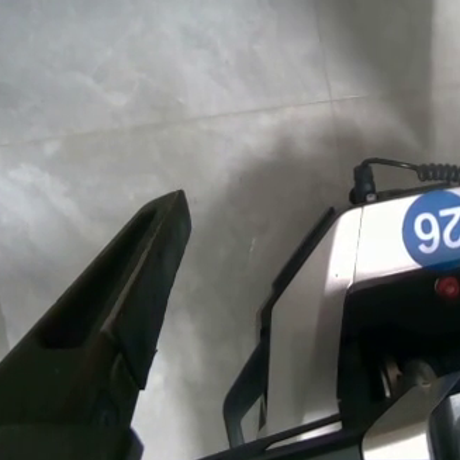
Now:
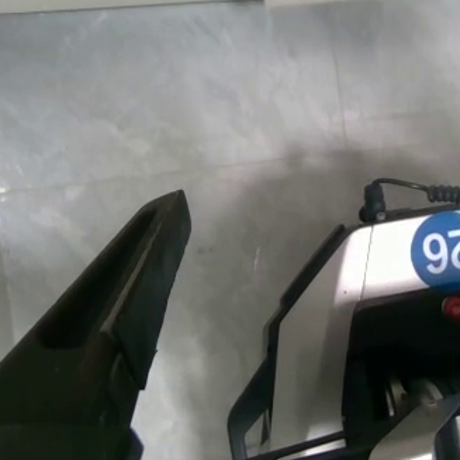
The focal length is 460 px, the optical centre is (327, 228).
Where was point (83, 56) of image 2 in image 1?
[55, 6]
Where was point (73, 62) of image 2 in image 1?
[45, 12]
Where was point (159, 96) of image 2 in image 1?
[136, 46]
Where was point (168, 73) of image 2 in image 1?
[143, 23]
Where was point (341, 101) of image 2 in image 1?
[322, 49]
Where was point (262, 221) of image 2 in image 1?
[246, 173]
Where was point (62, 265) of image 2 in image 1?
[44, 221]
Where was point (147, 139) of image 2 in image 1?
[125, 92]
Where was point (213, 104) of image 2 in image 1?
[191, 54]
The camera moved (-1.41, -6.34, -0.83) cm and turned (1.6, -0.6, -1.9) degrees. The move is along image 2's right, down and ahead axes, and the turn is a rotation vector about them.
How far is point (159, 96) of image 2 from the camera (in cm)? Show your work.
Match in image 1: (136, 46)
Lens distortion: small
Without the rotation = (136, 46) rotated by (-1.6, 0.6, 1.9) degrees = (149, 55)
Shift in y = 55 - 96 = -41 px
Pixels from centre = 55 - 228 = -173 px
Depth = (focal length * move down - pixels from centre * move ahead) / shift = (460 * (-6.34) - (-173) * (-0.83)) / (-41) = (-2916.4 - 143.59) / (-41) = -3059.99 / (-41) = 74.6 cm
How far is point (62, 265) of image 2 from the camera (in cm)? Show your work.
Match in image 1: (44, 221)
Lens distortion: small
Without the rotation = (44, 221) rotated by (-1.6, 0.6, 1.9) degrees = (51, 225)
Shift in y = 225 - 265 = -40 px
Pixels from centre = 225 - 228 = -3 px
Depth = (focal length * move down - pixels from centre * move ahead) / shift = (460 * (-6.34) - (-3) * (-0.83)) / (-40) = (-2916.4 - 2.49) / (-40) = -2918.89 / (-40) = 73.0 cm
